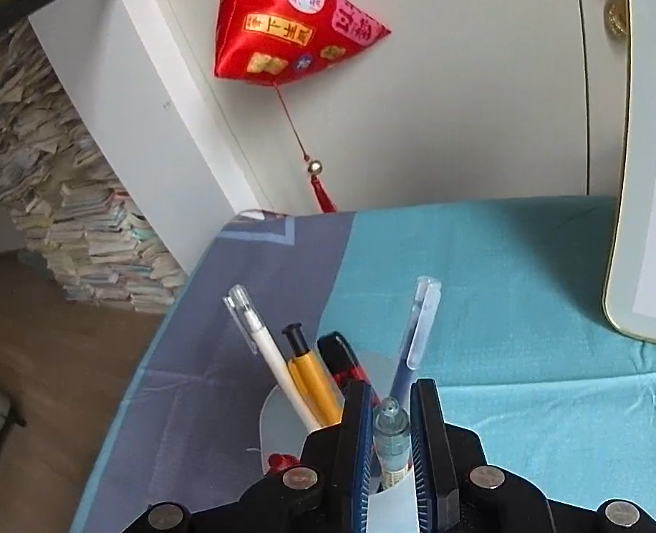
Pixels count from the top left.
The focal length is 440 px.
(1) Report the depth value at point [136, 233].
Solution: about 104.5 centimeters
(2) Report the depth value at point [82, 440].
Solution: about 106.8 centimeters
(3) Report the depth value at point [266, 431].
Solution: about 18.6 centimeters
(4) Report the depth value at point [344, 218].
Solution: about 42.7 centimeters
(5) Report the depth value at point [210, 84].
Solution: about 61.5 centimeters
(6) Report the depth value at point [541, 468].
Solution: about 20.5 centimeters
